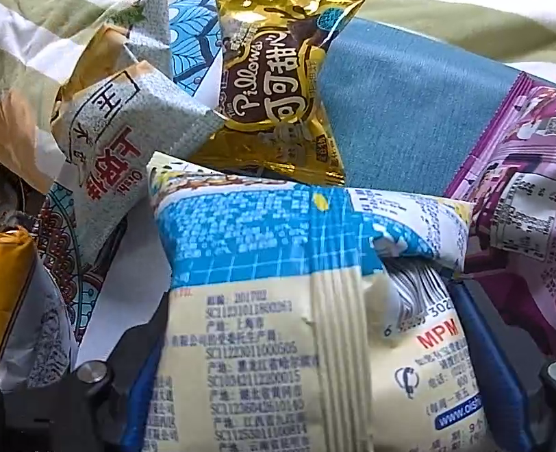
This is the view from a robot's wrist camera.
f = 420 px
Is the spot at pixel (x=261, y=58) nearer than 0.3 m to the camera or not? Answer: Yes
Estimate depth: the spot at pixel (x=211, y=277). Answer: The camera is 88 mm from the spot at pixel (x=211, y=277).
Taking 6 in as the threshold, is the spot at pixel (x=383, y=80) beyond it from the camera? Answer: Yes
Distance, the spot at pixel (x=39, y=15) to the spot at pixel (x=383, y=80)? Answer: Close to 581 mm.
